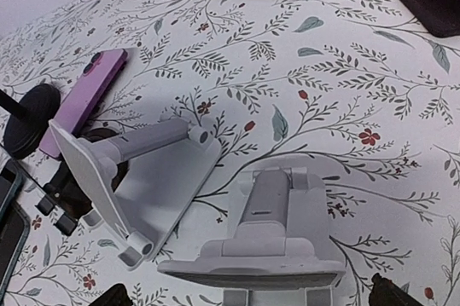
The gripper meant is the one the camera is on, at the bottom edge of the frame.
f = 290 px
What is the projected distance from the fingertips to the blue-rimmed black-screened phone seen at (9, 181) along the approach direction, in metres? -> 0.162 m.
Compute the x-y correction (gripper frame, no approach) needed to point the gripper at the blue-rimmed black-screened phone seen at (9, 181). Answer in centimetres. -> 28.1 cm to the left, 5.6 cm down.
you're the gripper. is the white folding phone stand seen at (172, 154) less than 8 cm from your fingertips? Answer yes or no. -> No.
